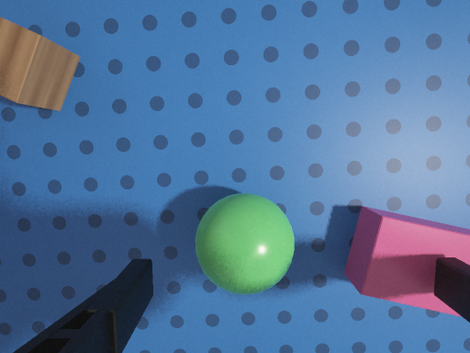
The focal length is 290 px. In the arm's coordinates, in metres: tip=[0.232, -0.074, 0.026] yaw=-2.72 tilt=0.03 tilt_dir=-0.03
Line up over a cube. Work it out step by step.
Cube: at (34, 67)
Where the gripper would land: (284, 252)
Offset right in the image ≈ -0.099 m
Offset up in the image ≈ 0.080 m
Image right, in the arm's axes = (cos(yaw), sin(yaw)) = (cos(-2.72), sin(-2.72)) = (-0.912, -0.409)
Image up, in the arm's axes = (-sin(yaw), cos(yaw)) = (0.409, -0.912)
Move = offset right × image right + offset up × image up = -0.099 × (-0.912, -0.409) + 0.080 × (0.409, -0.912) = (0.123, -0.032) m
Goal = tip + move = (0.232, -0.074) + (0.123, -0.032) = (0.355, -0.106) m
Distance to move = √(0.123² + (-0.032)²) = 0.127 m
Lined up before moving (within 0.02 m)? 0.127 ≥ 0.02, so no
